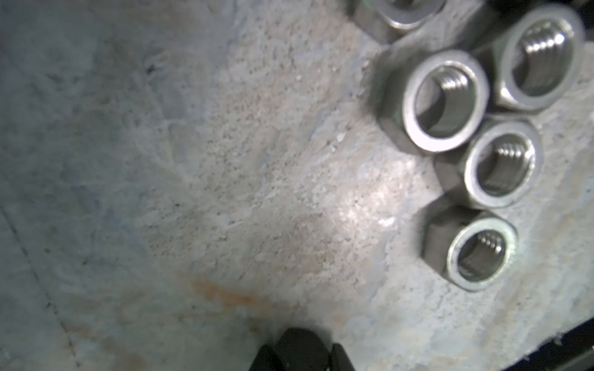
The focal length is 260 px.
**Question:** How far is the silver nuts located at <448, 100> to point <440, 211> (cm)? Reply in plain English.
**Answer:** Just about 3.3 cm.

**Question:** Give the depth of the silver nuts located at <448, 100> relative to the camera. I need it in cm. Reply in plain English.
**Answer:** Depth: 7.6 cm.

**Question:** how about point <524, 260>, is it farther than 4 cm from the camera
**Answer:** Yes

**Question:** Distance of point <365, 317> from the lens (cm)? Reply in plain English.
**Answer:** I'd say 9.2 cm.

